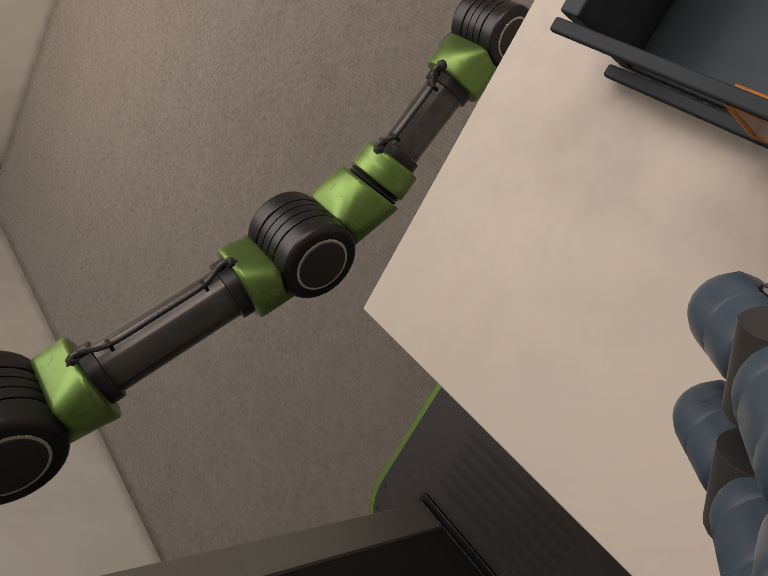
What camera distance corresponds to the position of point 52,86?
3334 millimetres

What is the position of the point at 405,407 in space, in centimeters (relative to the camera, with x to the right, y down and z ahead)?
(5.2, 29.2, 158.2)

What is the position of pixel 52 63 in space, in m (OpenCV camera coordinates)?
(-1.722, -1.166, 3.367)

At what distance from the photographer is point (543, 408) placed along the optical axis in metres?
0.48

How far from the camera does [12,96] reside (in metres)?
3.56

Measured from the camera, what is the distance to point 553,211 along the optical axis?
487 mm

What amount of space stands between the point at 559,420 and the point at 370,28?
157.6 centimetres

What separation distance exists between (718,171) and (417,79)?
134.3 centimetres

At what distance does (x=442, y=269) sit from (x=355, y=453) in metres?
1.22

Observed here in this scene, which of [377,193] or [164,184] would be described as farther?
[164,184]

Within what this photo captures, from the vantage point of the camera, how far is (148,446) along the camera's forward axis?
2350 millimetres

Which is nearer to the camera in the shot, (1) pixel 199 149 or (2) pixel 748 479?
(2) pixel 748 479

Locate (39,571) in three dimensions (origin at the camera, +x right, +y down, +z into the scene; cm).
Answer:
(-104.8, 86.3, 197.2)

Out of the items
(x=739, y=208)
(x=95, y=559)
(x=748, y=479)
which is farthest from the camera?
(x=95, y=559)

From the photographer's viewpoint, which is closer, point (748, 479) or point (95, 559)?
point (748, 479)

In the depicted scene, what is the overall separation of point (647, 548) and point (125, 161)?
269.7 centimetres

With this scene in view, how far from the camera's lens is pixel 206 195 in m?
2.27

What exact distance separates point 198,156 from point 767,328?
2.40m

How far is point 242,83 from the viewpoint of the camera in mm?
2193

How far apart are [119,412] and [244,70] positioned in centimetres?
173.3

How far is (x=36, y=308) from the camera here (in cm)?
312.0

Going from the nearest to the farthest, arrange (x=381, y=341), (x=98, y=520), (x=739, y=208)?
(x=739, y=208) < (x=381, y=341) < (x=98, y=520)

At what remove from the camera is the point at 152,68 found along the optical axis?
2632 mm
